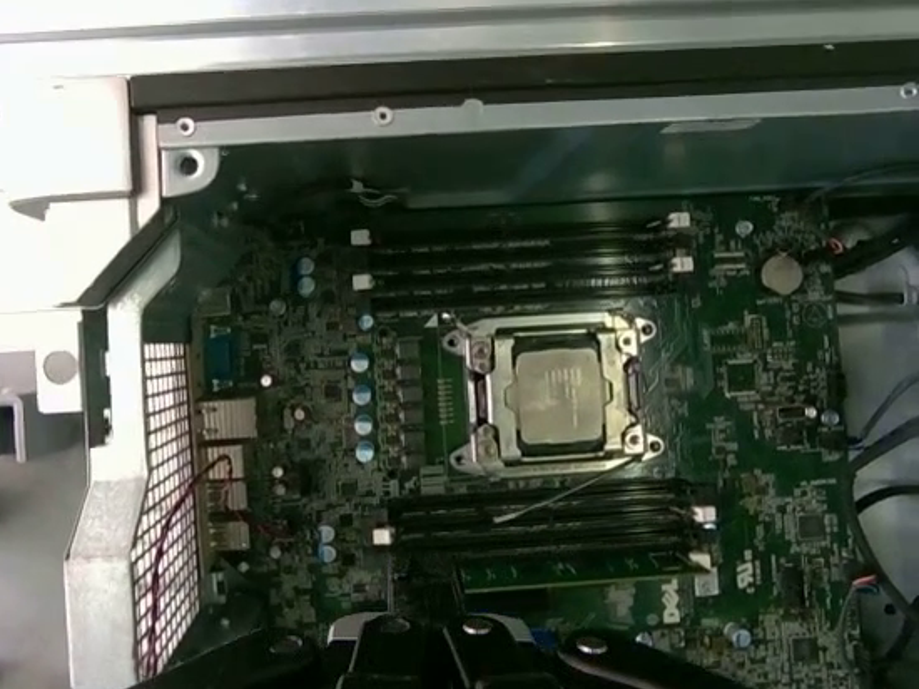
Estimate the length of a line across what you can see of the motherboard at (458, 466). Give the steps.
Real span ≈ 30.0 cm
Edges: (209, 476), (843, 453)
Span in pixels = sqrt((843 - 209)^2 + (476 - 453)^2) = 634 px
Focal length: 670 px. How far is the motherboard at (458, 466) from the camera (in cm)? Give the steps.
Depth = focal length * real span / span in pixels = 670 * 30.0 / 634 = 31.7 cm
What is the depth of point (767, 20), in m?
0.345
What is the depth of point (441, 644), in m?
0.112
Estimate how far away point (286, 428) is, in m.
0.311
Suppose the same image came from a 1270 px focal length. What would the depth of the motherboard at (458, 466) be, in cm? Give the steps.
Depth = focal length * real span / span in pixels = 1270 * 30.0 / 634 = 60.1 cm
